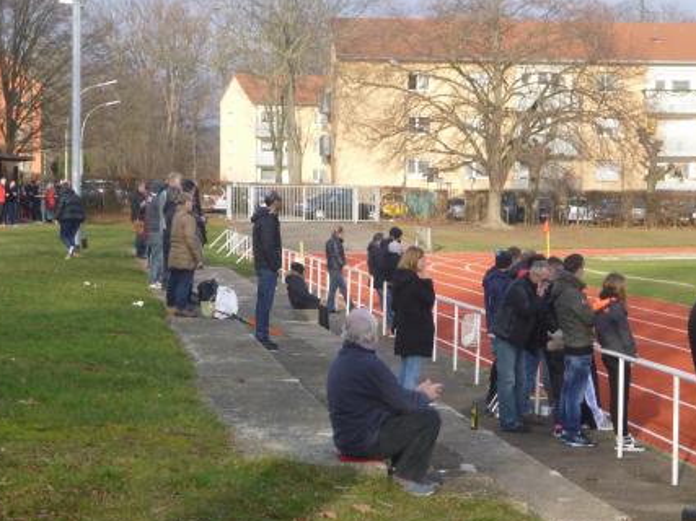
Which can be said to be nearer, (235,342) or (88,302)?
(235,342)

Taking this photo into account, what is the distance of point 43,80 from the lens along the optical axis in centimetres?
6299

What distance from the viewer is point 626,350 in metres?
13.0

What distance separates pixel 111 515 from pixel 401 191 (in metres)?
62.0

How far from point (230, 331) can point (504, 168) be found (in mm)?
46731

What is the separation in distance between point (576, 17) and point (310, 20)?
46.6 feet

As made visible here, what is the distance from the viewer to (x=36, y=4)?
6126 centimetres

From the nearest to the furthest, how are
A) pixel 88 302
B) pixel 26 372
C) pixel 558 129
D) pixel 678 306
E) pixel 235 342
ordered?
pixel 26 372 < pixel 235 342 < pixel 88 302 < pixel 678 306 < pixel 558 129

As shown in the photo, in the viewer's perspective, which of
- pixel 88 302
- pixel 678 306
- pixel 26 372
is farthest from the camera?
pixel 678 306

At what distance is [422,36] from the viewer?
63908 mm

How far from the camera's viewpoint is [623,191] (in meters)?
70.7

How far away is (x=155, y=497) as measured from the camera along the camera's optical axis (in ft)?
26.6

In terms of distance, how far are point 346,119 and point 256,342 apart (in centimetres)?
4813

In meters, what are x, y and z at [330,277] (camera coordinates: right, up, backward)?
(-0.33, -0.32, -25.30)

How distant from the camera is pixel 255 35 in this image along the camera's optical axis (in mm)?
68254

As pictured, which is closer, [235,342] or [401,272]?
[401,272]

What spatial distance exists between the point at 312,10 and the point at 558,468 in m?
57.8

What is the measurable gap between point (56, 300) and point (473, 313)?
6.15 metres

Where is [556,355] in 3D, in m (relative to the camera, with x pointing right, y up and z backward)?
(2.14, -0.98, -13.85)

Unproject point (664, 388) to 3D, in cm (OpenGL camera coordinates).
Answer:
(411, -166, -1752)

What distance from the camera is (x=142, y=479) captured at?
336 inches

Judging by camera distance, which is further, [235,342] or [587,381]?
[235,342]

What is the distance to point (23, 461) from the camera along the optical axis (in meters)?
8.83
